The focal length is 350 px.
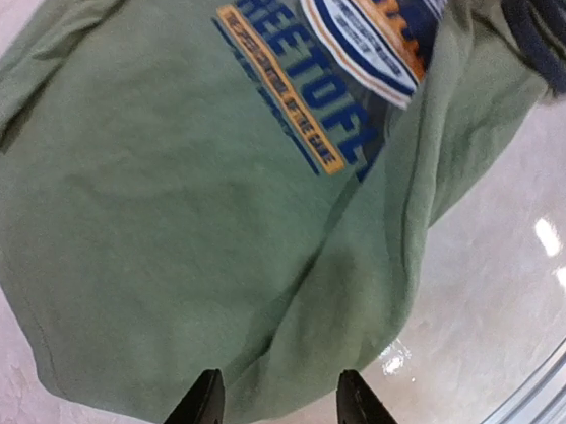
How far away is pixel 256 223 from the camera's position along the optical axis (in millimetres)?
199

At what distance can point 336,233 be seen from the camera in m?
0.187

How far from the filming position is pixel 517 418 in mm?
190

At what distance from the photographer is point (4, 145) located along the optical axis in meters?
0.206

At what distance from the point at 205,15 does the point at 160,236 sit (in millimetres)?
151

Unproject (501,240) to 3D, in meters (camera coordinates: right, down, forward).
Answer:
(0.144, 0.019, 0.197)

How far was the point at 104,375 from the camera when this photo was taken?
0.647ft

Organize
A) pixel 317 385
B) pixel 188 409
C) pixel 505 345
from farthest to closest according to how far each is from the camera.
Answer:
pixel 505 345
pixel 317 385
pixel 188 409

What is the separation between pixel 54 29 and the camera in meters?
0.204

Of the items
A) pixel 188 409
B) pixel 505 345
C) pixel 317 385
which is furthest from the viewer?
pixel 505 345

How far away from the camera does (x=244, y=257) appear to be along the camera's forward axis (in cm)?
19.9

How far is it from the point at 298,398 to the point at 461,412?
12.6 centimetres

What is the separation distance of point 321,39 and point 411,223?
12.9 centimetres

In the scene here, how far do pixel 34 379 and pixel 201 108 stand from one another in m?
0.241

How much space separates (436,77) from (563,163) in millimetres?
141

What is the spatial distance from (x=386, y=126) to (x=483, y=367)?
0.574ft

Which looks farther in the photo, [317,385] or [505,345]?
[505,345]

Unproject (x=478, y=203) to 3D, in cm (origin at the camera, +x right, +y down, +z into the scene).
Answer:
(12.5, -0.5, 19.8)

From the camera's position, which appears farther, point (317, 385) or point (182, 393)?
point (182, 393)

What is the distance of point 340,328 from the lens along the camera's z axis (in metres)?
0.165

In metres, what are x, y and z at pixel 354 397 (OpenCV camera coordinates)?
(0.018, 0.046, 0.077)

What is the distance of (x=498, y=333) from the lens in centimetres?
19.4

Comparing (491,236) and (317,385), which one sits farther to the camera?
(491,236)
